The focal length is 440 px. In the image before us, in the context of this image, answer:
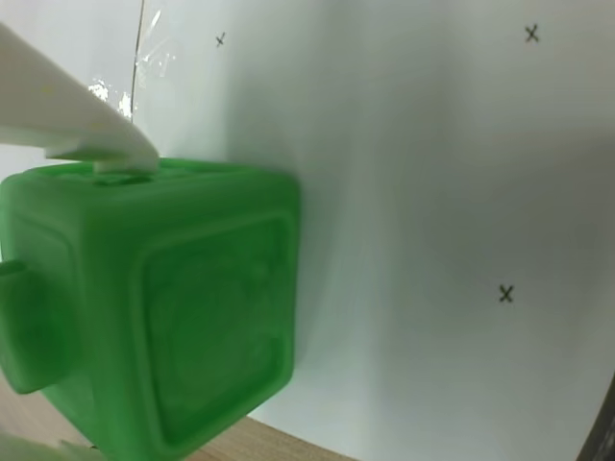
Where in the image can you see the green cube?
[162,306]

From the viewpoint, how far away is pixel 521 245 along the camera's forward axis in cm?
12.9
